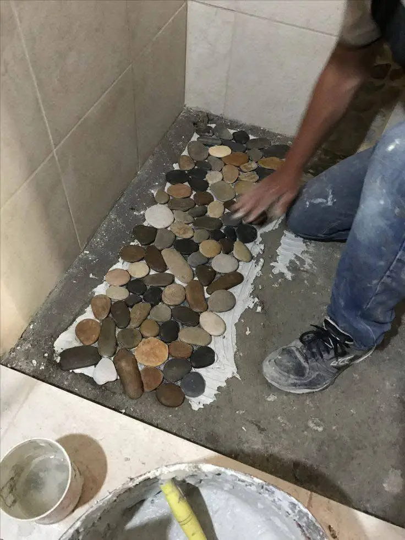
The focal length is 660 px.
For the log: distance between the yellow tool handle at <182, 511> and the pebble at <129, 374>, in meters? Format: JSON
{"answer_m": 0.44}
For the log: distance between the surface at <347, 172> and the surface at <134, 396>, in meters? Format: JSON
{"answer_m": 0.71}
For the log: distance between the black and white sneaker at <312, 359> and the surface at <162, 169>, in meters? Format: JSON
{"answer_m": 0.73}
